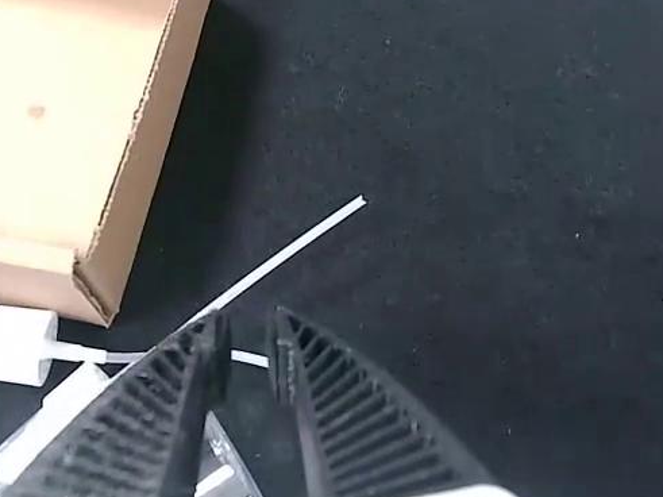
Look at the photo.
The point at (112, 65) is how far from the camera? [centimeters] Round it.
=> Around 23 centimeters.
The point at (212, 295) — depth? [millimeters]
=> It's 203 millimeters away.
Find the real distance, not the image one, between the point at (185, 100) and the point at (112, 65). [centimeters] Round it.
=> My estimate is 3 centimeters.
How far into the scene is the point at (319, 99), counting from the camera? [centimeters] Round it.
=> Depth: 24 centimeters.
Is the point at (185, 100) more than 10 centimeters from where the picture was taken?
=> Yep
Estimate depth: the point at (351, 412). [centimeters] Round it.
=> Looks like 10 centimeters.
